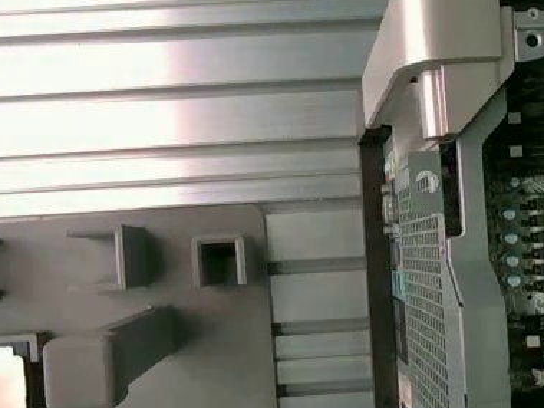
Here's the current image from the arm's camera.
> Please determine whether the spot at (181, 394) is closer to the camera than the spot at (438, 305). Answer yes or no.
no
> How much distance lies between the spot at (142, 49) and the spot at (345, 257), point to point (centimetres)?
~19.2 centimetres
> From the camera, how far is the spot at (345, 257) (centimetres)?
~37.0 centimetres
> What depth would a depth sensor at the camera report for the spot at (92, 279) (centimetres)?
~37.2 centimetres
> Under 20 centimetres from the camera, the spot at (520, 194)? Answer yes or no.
no
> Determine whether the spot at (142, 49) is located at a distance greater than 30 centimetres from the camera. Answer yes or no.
yes
